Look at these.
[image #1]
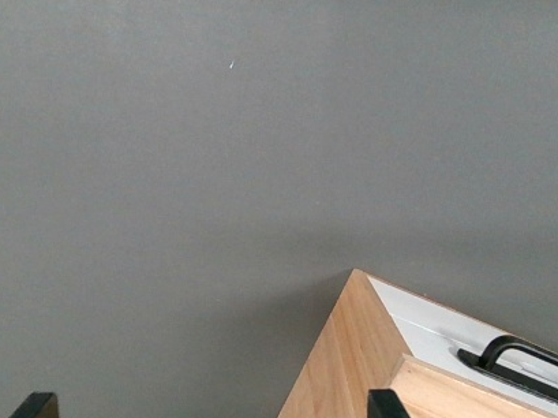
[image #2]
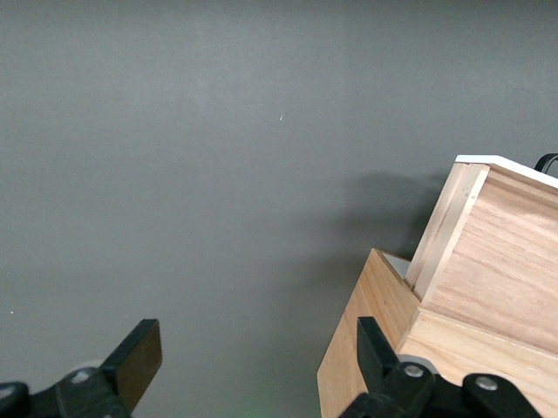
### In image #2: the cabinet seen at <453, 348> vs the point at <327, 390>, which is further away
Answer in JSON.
{"value": "point at <327, 390>"}

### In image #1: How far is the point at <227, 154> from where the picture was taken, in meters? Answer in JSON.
{"value_m": 0.559}

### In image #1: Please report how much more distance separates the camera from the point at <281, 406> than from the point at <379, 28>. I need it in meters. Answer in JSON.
{"value_m": 0.093}

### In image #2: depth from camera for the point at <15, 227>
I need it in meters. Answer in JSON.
{"value_m": 0.565}

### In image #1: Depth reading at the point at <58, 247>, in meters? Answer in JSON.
{"value_m": 0.575}

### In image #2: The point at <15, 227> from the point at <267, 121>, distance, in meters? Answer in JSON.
{"value_m": 0.459}

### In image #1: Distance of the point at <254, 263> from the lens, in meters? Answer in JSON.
{"value_m": 0.587}

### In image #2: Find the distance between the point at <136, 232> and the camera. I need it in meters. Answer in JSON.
{"value_m": 0.561}

